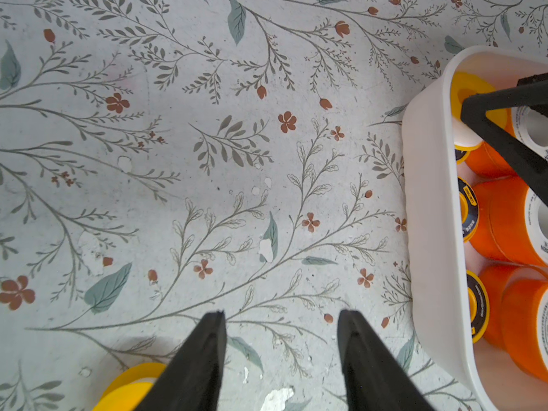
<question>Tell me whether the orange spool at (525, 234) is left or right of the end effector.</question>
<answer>right</answer>
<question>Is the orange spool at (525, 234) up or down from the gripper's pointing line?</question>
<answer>down</answer>
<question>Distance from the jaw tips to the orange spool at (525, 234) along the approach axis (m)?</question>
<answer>roughly 0.099 metres</answer>
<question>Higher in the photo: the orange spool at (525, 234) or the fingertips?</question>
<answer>the orange spool at (525, 234)</answer>
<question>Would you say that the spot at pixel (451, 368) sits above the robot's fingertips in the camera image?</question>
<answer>no</answer>
